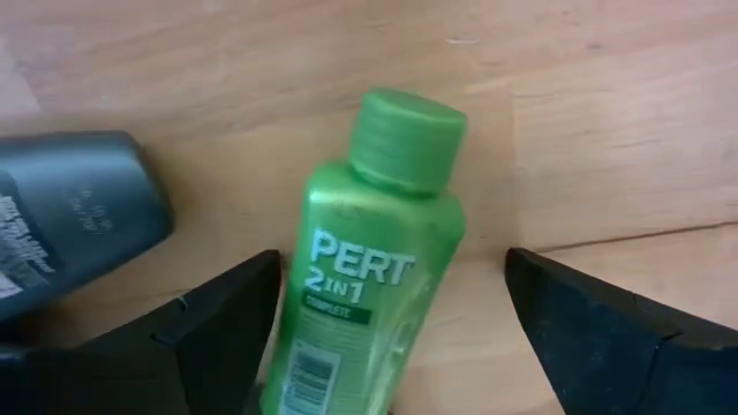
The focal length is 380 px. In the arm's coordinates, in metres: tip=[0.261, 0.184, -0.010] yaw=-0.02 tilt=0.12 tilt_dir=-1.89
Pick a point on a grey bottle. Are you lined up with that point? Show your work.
Grey bottle: at (69, 213)
Where the gripper would land: (403, 269)
Error right in the picture ≈ -0.077 m
Error up in the picture ≈ 0.026 m
Picture right, in the arm's axes = (cos(yaw), sin(yaw)) = (cos(-0.02), sin(-0.02)) = (1.000, -0.020)
Picture up, in the arm's axes = (-sin(yaw), cos(yaw)) = (0.020, 1.000)
Move = error right · picture right + error up · picture up = -0.077 · (1.000, -0.020) + 0.026 · (0.020, 1.000) = (-0.076, 0.028) m
Goal = tip + move = (0.261, 0.184) + (-0.076, 0.028) = (0.185, 0.212) m
Length of the move = √((-0.076)² + 0.028²) = 0.081 m
Lined up (within 0.02 m)? 0.081 ≥ 0.02, so no
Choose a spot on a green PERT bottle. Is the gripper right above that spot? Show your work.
Green PERT bottle: at (369, 277)
Where the gripper would land: (403, 269)
Error right in the picture ≈ -0.009 m
Error up in the picture ≈ 0.015 m (measured parallel to the ground, though from here the point appears below the landing spot)
Picture right, in the arm's axes = (cos(yaw), sin(yaw)) = (cos(-0.02), sin(-0.02)) = (1.000, -0.020)
Picture up, in the arm's axes = (-sin(yaw), cos(yaw)) = (0.020, 1.000)
Move = error right · picture right + error up · picture up = -0.009 · (1.000, -0.020) + 0.015 · (0.020, 1.000) = (-0.009, 0.015) m
Goal = tip + move = (0.261, 0.184) + (-0.009, 0.015) = (0.252, 0.199) m
Length of the move = √((-0.009)² + 0.015²) = 0.017 m
Lined up (within 0.02 m)? 0.017 < 0.02, so yes
